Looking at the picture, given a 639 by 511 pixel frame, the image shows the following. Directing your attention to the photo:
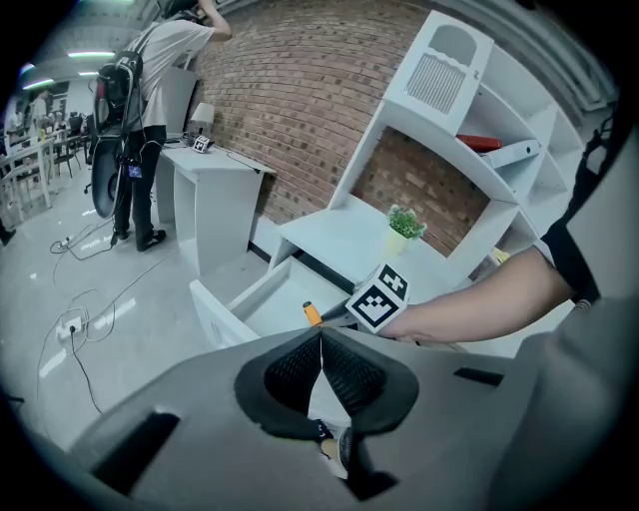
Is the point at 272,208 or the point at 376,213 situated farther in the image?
the point at 272,208

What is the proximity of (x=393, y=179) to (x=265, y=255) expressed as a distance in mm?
1149

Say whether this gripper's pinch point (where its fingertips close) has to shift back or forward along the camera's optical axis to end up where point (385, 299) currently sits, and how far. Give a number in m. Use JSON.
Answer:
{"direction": "forward", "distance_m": 0.084}

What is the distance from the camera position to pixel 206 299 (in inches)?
6.91

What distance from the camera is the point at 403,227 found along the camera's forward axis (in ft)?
1.843

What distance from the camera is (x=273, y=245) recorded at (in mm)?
1252

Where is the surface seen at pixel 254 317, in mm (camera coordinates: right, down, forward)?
(-167, 167, 360)

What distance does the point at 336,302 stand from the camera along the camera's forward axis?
1.563 ft

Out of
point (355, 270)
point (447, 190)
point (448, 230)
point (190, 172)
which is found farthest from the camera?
point (448, 230)

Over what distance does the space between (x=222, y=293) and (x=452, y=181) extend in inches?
61.69

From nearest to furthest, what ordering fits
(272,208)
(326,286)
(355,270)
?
(355,270)
(326,286)
(272,208)

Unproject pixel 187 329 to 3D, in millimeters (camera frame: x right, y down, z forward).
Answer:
(-724, 421, 627)

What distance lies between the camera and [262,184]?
109.1 cm

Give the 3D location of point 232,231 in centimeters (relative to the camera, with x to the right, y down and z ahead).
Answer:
(-60.0, -16.0, 96.5)

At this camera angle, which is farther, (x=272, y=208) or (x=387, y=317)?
(x=272, y=208)

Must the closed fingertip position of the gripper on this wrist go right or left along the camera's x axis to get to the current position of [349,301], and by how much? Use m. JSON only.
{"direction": "right", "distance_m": 0.040}

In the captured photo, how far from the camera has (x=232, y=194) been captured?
2.567 ft

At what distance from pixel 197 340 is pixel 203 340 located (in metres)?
0.033

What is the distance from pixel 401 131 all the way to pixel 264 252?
130.7cm

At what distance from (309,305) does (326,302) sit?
0.604 feet

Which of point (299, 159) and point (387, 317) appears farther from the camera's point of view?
point (299, 159)

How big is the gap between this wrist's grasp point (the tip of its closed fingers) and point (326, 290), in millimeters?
372

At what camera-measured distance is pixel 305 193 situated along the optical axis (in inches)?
39.09

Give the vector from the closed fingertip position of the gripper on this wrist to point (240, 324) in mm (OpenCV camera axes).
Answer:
(-109, 39, 63)

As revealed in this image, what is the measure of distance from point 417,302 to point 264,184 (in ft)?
3.977

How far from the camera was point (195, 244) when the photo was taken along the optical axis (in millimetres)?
1022

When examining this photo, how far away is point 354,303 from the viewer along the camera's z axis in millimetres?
215
